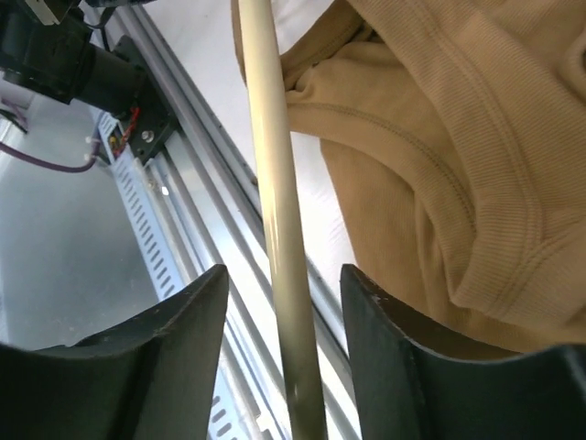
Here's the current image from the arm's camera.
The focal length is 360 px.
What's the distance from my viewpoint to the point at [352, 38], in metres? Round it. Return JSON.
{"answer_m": 0.24}
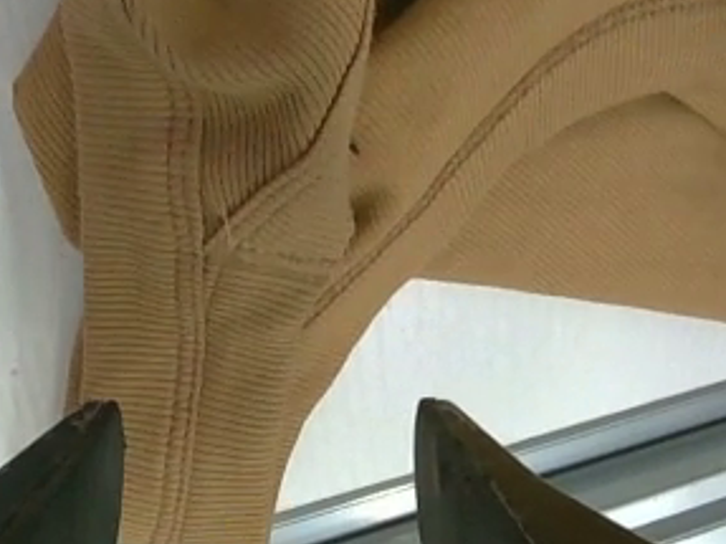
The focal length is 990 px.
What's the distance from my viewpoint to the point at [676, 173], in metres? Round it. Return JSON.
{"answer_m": 0.25}
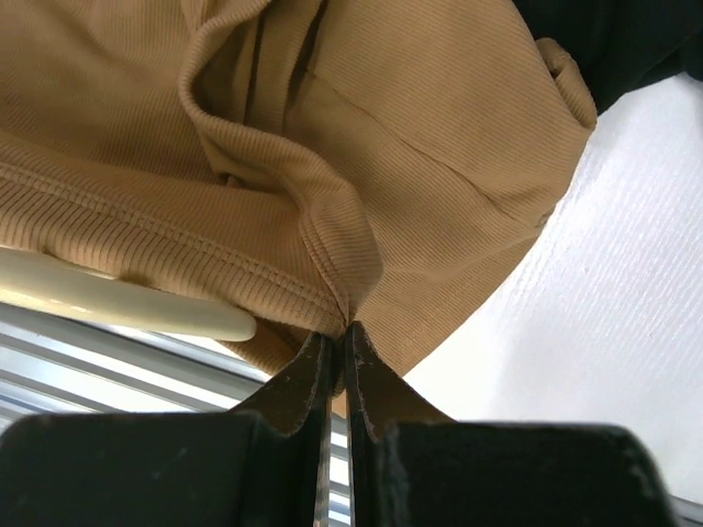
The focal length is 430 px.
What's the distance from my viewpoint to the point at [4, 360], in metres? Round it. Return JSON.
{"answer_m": 0.29}
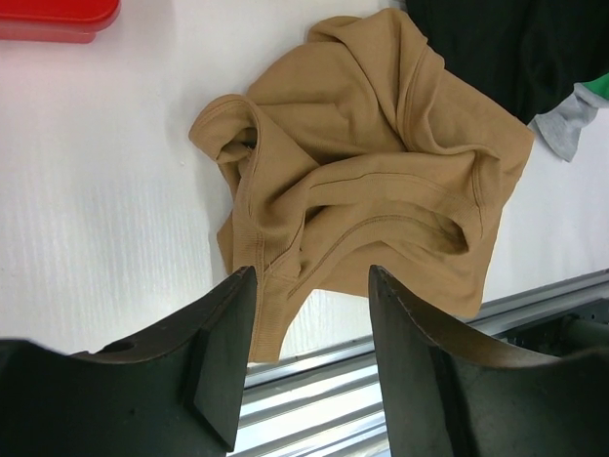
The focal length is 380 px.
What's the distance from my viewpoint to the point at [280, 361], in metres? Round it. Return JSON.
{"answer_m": 0.33}
